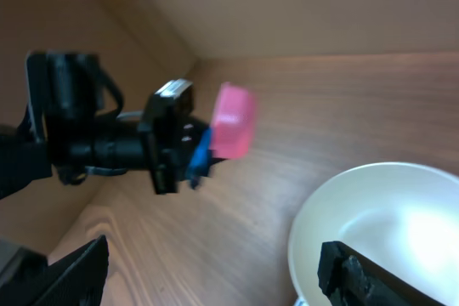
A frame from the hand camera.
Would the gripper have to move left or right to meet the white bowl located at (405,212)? Right
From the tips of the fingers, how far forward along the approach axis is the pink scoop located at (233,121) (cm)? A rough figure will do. 17 cm
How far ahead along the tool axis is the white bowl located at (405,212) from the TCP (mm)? 158 mm
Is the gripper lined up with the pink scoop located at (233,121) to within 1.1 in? Yep
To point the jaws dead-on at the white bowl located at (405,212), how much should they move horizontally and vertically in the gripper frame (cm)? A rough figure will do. 19 cm to the right, 10 cm down
